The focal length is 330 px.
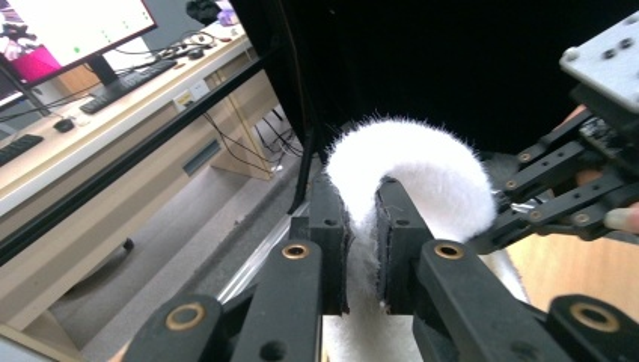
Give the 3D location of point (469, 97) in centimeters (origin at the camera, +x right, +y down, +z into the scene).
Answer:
(58.7, -33.0, 128.0)

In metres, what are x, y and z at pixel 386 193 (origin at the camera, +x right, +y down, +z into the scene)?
(0.020, 0.004, 0.096)

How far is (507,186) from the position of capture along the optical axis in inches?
8.89

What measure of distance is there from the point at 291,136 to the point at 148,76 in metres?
0.919

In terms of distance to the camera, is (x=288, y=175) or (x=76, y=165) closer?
(x=76, y=165)

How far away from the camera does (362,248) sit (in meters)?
0.094

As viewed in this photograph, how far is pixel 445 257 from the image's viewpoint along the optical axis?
0.068 meters

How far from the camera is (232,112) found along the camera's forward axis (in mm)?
1614

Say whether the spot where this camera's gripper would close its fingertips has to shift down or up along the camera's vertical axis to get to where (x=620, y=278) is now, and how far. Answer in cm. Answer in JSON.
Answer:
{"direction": "down", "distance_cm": 12.4}

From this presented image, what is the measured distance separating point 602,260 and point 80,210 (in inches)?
57.43

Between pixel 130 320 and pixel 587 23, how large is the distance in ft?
6.445

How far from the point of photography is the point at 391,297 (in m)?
0.083

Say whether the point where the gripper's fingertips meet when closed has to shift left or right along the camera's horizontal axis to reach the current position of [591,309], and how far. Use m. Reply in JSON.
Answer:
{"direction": "right", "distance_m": 0.035}

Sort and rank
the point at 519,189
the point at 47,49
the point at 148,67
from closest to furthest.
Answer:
the point at 519,189, the point at 47,49, the point at 148,67

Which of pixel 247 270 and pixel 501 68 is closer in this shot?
pixel 501 68

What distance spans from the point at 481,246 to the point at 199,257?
154.9cm

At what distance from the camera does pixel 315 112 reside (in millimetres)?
1520

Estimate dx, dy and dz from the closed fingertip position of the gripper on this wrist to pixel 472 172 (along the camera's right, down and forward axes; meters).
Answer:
(0.066, -0.012, 0.048)

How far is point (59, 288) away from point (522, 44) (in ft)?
5.928

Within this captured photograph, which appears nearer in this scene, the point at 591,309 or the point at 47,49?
the point at 591,309

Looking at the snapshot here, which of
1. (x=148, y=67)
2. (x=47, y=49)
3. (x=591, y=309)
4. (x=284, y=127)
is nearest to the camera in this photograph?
(x=591, y=309)

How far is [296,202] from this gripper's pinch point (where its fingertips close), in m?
1.506

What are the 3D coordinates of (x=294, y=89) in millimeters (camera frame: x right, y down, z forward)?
(-114, -414, 1478)

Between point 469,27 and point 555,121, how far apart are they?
0.456 meters

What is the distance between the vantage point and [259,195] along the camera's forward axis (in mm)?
1784

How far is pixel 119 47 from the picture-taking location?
1.627 metres

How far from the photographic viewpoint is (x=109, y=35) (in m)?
1.425
